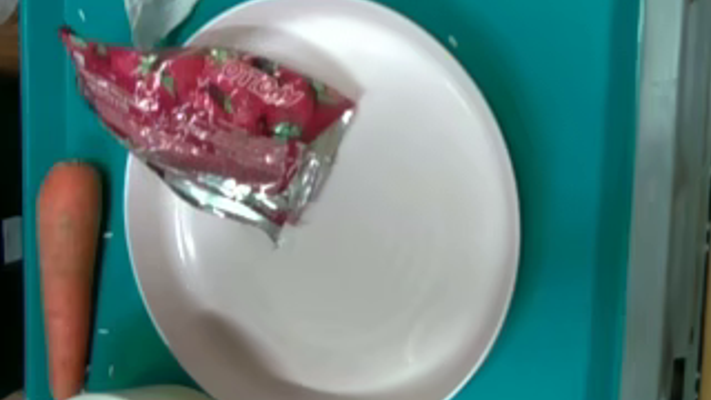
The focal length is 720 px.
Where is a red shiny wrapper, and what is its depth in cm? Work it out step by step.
Pixel: (229, 123)
Edge pixels: (75, 65), (327, 170)
Apparent size = sqrt((327 - 75)^2 + (170 - 65)^2) = 273 px
Physical size: about 11.3 cm
Depth = focal length * physical size / apparent size = 720 * 11.3 / 273 = 29.8 cm
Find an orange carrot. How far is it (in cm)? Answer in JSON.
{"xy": [72, 190], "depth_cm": 34.4}
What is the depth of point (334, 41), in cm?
29.4
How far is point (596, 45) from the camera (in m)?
0.267
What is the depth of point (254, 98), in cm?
29.0
